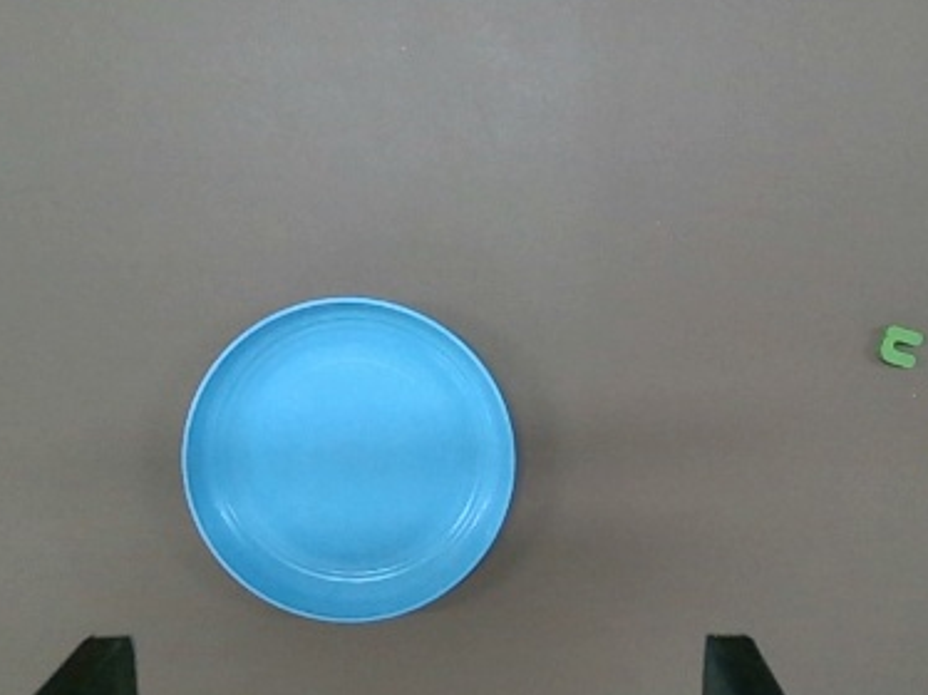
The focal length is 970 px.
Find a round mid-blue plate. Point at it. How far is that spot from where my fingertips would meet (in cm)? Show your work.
Where the fingertips would meet: at (423, 655), depth ≈ 16.4 cm
Round mid-blue plate: at (346, 430), depth ≈ 59.0 cm
Forward = object depth - fingertip depth = 59.0 - 16.4 = 42.6 cm
Right of the fingertips ≈ -7.4 cm
Down from the fingertips ≈ 2.3 cm
Distance = √(forward² + right² + down²) = √(42.6² + (-7.4)² + 2.3²) = 43.3 cm
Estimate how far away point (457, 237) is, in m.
0.588
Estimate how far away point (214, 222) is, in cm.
58.2
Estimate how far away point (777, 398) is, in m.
0.602
